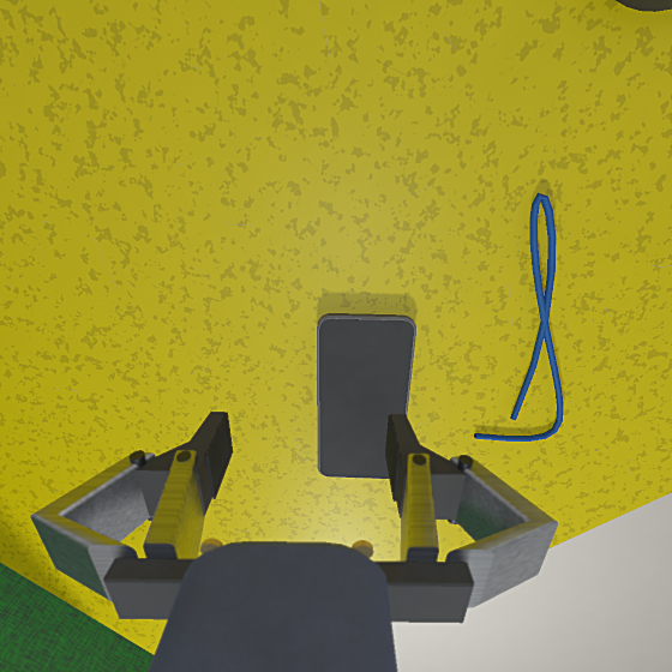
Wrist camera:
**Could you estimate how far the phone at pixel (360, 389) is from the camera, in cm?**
26.7 cm

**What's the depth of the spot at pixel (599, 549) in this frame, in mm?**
1279 mm

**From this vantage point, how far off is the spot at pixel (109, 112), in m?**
0.209 m

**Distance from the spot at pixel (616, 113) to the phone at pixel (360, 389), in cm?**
22.8 cm

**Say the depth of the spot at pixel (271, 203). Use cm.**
22.6 cm

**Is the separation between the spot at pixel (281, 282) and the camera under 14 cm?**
no

